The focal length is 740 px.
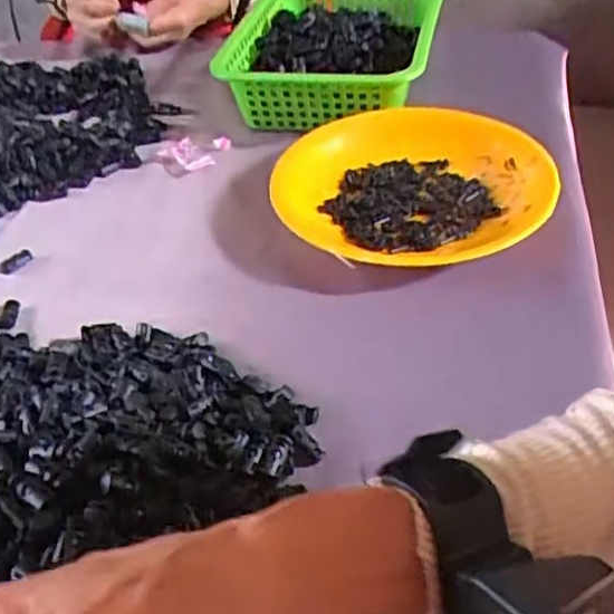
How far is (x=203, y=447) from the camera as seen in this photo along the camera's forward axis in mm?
452

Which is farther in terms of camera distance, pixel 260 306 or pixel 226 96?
pixel 226 96

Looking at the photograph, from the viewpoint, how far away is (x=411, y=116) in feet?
2.427

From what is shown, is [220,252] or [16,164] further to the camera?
[16,164]

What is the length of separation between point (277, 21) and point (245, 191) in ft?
0.838

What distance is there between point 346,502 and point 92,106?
747 mm

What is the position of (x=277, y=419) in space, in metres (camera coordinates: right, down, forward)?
(-0.019, 0.074, 0.482)

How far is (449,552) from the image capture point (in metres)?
0.258

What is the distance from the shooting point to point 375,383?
522mm

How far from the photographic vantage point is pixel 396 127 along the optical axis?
2.433ft

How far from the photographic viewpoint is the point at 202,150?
30.51 inches

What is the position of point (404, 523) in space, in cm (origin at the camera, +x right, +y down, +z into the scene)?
(3.4, 7.5, 25.5)

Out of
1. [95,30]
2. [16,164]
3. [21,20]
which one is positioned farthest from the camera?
[21,20]

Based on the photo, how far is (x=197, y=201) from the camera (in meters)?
0.746

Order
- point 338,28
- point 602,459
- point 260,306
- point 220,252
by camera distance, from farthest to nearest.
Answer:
point 338,28 → point 220,252 → point 260,306 → point 602,459

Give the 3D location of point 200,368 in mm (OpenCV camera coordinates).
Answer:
(-76, 44, 524)

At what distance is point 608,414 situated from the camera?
328mm

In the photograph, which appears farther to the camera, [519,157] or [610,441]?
[519,157]

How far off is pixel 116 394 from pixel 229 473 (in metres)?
0.095

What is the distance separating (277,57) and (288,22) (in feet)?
0.268

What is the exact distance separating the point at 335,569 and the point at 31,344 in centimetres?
42.1

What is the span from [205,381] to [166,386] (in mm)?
35

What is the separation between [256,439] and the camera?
0.464 meters
